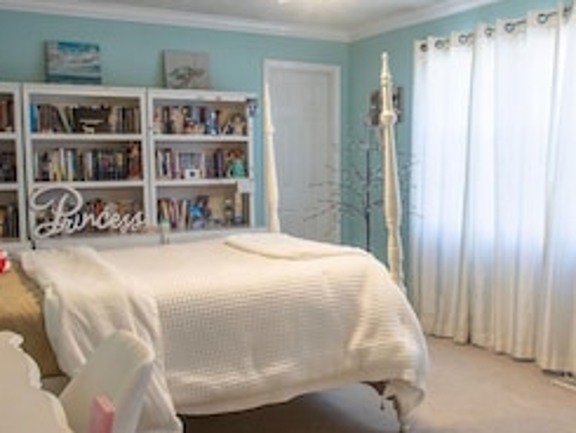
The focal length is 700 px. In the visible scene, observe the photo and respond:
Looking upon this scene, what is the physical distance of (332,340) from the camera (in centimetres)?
305

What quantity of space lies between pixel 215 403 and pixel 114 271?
2.28ft

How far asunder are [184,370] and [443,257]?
8.57 ft

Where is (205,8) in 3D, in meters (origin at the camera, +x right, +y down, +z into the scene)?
(-0.56, -1.51, 5.32)

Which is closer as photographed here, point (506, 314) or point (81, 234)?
point (506, 314)

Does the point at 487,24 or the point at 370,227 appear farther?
the point at 370,227

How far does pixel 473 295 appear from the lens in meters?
4.67

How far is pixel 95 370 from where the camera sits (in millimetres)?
2017

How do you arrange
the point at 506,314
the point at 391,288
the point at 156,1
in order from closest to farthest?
the point at 391,288 < the point at 506,314 < the point at 156,1

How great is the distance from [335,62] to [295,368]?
147 inches

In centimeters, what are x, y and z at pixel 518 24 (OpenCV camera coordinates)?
(143, -118, 419)

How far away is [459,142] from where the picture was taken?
4726mm

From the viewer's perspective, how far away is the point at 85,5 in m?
5.24

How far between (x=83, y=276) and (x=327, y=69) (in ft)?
11.8

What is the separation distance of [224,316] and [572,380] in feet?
7.00

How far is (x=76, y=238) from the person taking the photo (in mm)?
5313

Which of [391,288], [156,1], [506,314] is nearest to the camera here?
[391,288]

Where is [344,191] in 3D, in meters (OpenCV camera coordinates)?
(0.52, -0.21, 6.14)

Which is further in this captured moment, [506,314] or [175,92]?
[175,92]

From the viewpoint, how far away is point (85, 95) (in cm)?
530

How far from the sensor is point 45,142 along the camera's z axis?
5342 mm

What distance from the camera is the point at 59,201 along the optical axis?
530 cm

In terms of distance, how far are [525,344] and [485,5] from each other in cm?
224
